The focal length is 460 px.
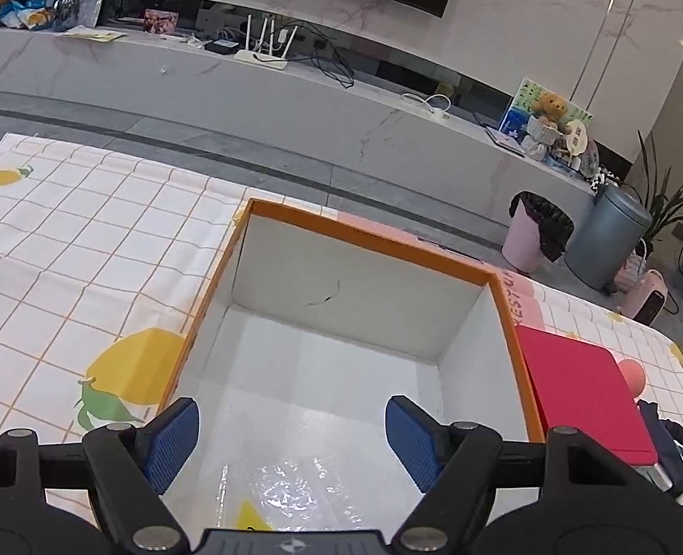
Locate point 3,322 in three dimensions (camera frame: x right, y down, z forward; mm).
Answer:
(-273, 34, 296)

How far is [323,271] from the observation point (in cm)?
37.6

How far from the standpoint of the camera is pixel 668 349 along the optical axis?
0.669 meters

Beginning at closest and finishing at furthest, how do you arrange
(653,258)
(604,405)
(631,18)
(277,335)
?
(604,405) < (277,335) < (631,18) < (653,258)

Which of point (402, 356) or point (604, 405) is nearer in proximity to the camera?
point (604, 405)

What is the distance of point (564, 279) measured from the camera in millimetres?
1699

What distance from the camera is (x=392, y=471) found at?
0.322 metres

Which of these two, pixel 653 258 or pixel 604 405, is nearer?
pixel 604 405

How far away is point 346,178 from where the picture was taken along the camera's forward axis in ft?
5.546

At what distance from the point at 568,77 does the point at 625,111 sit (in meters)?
0.357

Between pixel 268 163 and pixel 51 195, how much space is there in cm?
119.6

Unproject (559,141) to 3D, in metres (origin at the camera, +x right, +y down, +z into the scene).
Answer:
(0.960, -0.596, 1.774)

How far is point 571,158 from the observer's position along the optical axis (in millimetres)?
1795

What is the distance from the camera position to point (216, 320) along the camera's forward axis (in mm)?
326

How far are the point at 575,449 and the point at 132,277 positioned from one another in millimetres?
392

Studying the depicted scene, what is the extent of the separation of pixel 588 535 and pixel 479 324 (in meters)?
0.325

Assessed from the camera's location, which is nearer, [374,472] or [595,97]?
[374,472]

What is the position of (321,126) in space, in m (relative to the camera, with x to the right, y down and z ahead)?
(-0.066, -0.567, 1.656)

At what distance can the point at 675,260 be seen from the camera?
87.74 inches

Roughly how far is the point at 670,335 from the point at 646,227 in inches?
22.75

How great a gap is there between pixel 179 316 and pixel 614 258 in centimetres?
182.3

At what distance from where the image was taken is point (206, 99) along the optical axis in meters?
1.595

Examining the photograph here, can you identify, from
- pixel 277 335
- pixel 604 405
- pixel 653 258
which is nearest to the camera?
pixel 604 405
